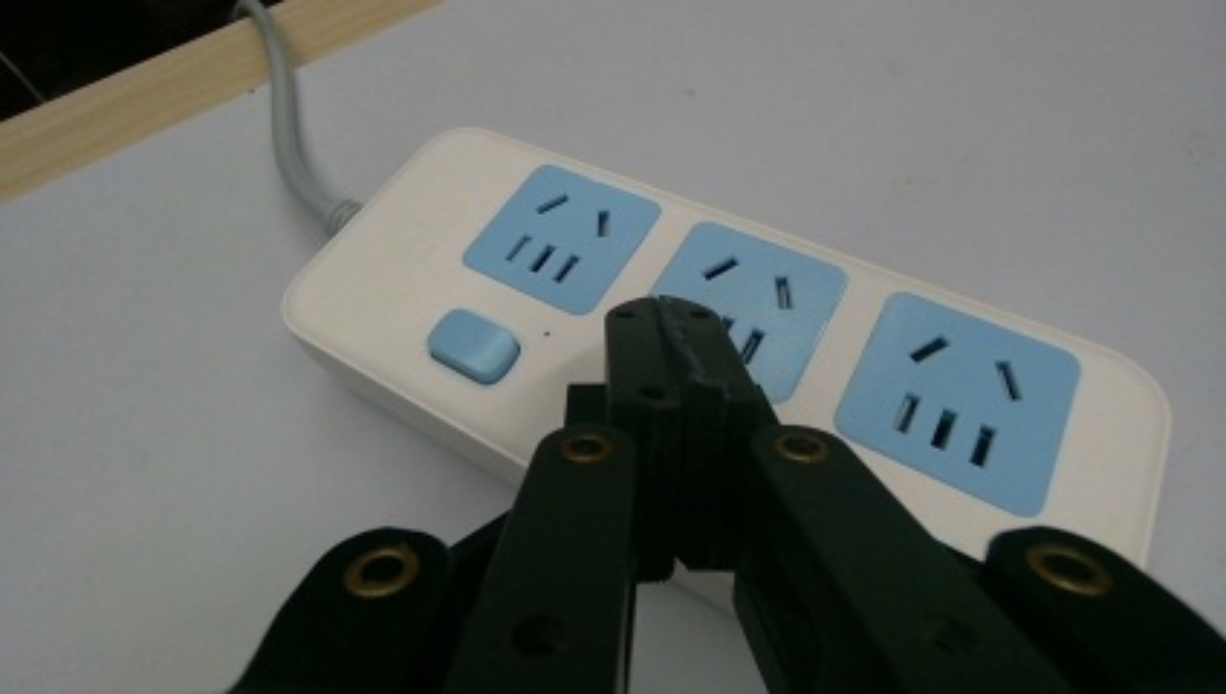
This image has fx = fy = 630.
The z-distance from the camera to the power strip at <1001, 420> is 10.6 cm.
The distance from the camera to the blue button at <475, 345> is 12.4 cm.
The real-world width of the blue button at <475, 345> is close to 1.2 cm.
